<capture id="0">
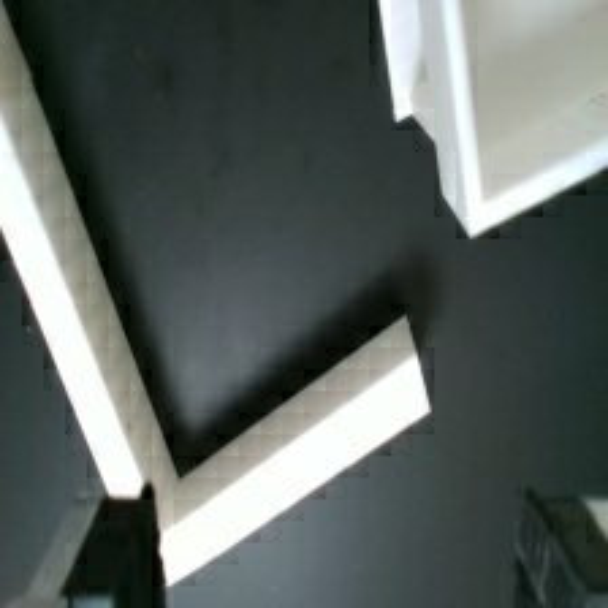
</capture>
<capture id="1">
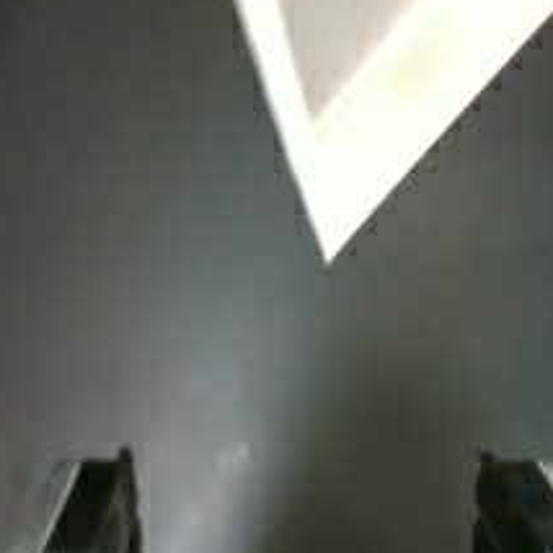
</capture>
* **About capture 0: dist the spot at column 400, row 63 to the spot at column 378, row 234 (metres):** 0.051
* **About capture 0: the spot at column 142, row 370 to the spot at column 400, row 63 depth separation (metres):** 0.039
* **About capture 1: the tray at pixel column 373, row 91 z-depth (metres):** 0.136
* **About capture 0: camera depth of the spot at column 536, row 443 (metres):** 0.260
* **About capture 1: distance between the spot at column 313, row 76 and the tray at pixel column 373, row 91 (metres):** 0.020
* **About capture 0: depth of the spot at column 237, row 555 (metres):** 0.281
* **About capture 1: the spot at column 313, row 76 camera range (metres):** 0.141
